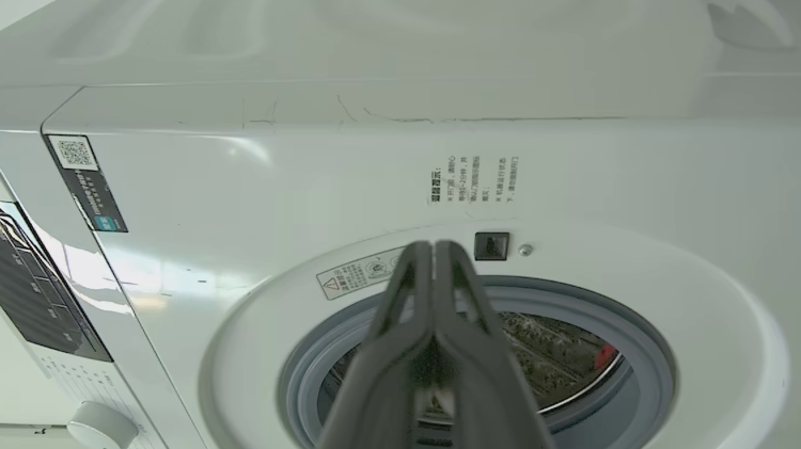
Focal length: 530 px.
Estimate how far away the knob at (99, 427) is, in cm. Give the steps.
True size: about 5.1 cm
Endpoints: (75, 414), (129, 443)
Apparent size = sqrt((129 - 75)^2 + (443 - 414)^2) = 61 px
Distance = focal length * true size / apparent size = 530 * 5.1 / 61 = 44.3 cm
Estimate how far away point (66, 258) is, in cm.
32.9
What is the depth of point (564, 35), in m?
0.361
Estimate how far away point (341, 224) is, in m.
0.304
